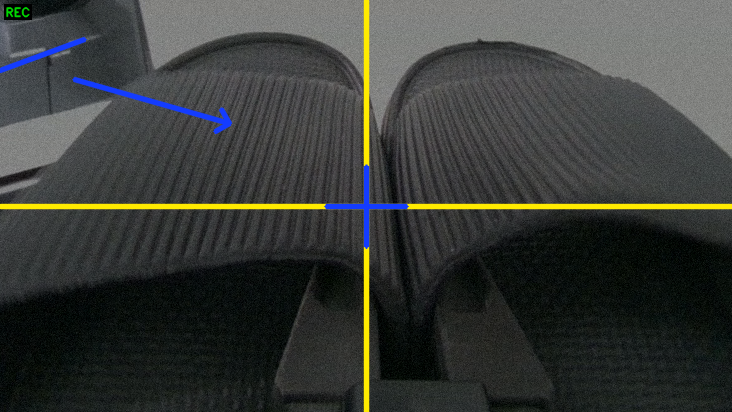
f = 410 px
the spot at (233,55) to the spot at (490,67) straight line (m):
0.08
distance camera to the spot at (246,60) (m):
0.13
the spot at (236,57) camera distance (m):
0.13
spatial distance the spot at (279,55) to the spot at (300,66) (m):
0.01
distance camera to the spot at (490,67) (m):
0.13
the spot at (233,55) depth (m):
0.13
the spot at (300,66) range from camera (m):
0.13
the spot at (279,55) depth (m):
0.13
